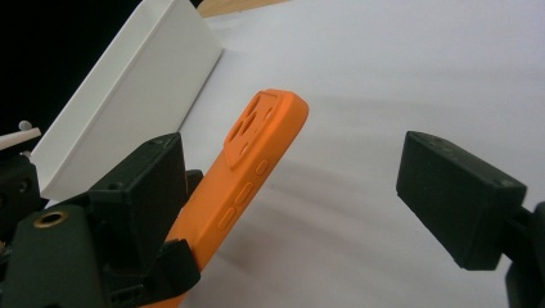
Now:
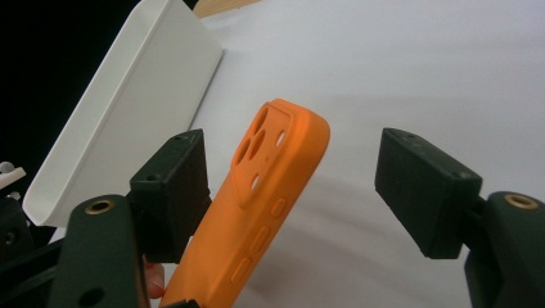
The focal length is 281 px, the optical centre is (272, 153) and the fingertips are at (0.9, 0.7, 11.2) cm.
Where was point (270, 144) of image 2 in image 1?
[259, 120]
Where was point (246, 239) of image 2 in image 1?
[232, 192]
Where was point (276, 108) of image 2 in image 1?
[268, 93]
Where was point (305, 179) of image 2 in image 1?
[286, 145]
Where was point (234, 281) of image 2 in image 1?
[220, 228]
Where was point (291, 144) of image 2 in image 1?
[276, 116]
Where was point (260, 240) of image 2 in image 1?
[244, 193]
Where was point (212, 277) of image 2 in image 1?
[201, 224]
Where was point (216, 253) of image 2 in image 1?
[204, 208]
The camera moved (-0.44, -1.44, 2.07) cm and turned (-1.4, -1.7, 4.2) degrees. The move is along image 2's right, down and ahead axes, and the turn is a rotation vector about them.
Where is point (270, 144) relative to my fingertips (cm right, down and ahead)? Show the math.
In image 1: (259, 120)
Lens distortion: small
Without the rotation = (259, 120) rotated by (1.4, 1.7, -4.2) degrees = (265, 114)
Parallax in y = 114 - 144 = -30 px
Pixels from centre = 114 - 153 = -39 px
Depth = (focal length · move down - pixels from centre · move ahead) / parallax = (281 · (-1.44) - (-39) · 2.07) / (-30) = (-404.64 - (-80.73)) / (-30) = -323.91 / (-30) = 10.8 cm
Right of the camera = (x - centre x) · depth / focal length = (270 - 272) · 10.8 / 281 = -0.1 cm
Down from the camera = (y - centre y) · depth / focal length = (144 - 153) · 10.8 / 281 = -0.3 cm
From the fingertips = (right, down, depth) - fingertips = (-0.1, -0.3, 10.8) - (0.9, 0.7, 11.2) = (-1.0, -1.0, -0.4) cm
Between the fingers? maybe
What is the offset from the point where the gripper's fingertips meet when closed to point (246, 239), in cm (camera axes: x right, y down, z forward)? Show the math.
In image 1: (232, 192)
Lens distortion: small
Without the rotation = (232, 192) rotated by (1.4, 1.7, -4.2) degrees = (243, 187)
Parallax in y = 187 - 239 = -52 px
Pixels from centre = 187 - 153 = 34 px
Depth = (focal length · move down - pixels from centre · move ahead) / parallax = (281 · (-1.44) - 34 · 2.07) / (-52) = (-404.64 - 70.38) / (-52) = -475.02 / (-52) = 9.1 cm
Right of the camera = (x - centre x) · depth / focal length = (246 - 272) · 9.1 / 281 = -0.8 cm
Down from the camera = (y - centre y) · depth / focal length = (239 - 153) · 9.1 / 281 = 2.8 cm
From the fingertips = (right, down, depth) - fingertips = (-0.8, 2.8, 9.1) - (0.9, 0.7, 11.2) = (-1.7, 2.1, -2.1) cm
Between the fingers? maybe
